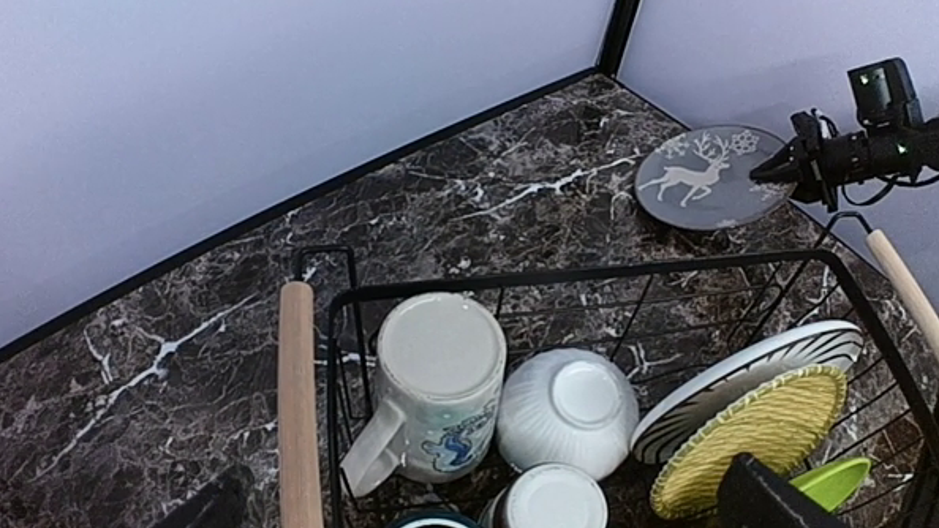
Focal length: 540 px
Judging by the camera view, is the white bowl at (x=568, y=405) within 390 mm of the gripper's fingertips, straight-line? Write 1 for yes and 0 for no.
Answer: 1
Is the gripper to the right or left of the woven yellow plate at (x=780, y=422) in the image?
Answer: Left.
Image-frame direction for moving the patterned mug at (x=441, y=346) into line with the gripper: left or right?
Answer: Right.
